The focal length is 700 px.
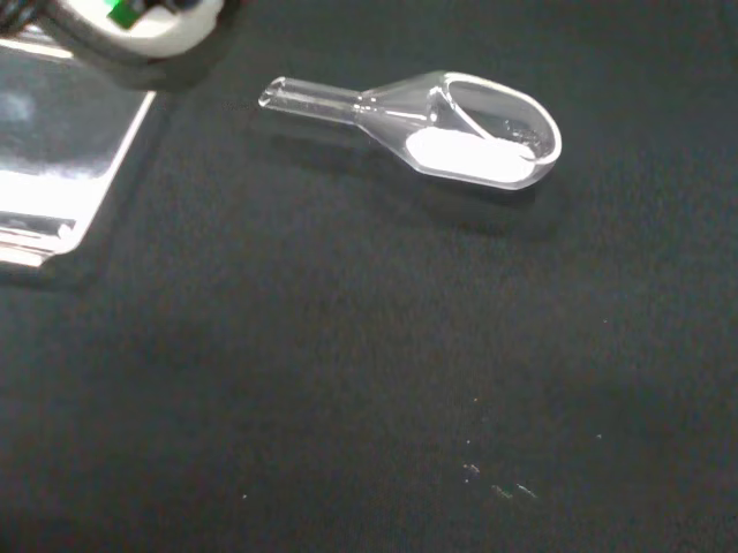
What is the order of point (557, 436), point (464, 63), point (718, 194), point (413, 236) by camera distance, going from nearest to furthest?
point (557, 436) < point (413, 236) < point (718, 194) < point (464, 63)

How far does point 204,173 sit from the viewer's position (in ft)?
0.787

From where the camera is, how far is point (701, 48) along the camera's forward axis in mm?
316

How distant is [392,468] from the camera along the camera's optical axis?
0.189 m

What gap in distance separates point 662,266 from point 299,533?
149mm

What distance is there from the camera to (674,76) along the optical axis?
0.990 ft

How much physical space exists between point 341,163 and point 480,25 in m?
0.104

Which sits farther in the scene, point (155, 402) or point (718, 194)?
point (718, 194)

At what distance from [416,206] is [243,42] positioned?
103mm

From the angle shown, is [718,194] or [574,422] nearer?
[574,422]

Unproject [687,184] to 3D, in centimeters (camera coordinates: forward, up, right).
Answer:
(26.5, 3.5, 11.8)

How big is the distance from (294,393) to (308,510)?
3.3cm

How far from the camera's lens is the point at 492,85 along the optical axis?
246 mm

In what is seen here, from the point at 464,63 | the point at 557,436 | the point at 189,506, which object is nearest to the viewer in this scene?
the point at 189,506

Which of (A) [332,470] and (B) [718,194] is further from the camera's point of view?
(B) [718,194]

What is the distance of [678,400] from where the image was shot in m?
0.212

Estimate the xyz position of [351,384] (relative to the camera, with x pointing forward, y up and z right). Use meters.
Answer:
(0.202, -0.031, -0.006)

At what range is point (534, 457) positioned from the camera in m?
0.196

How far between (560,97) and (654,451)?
0.148 metres

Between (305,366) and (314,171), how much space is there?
3.03 inches

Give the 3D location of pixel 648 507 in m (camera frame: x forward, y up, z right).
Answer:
(0.192, -0.062, 0.075)

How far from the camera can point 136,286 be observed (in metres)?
0.212

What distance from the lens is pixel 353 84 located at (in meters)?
0.275
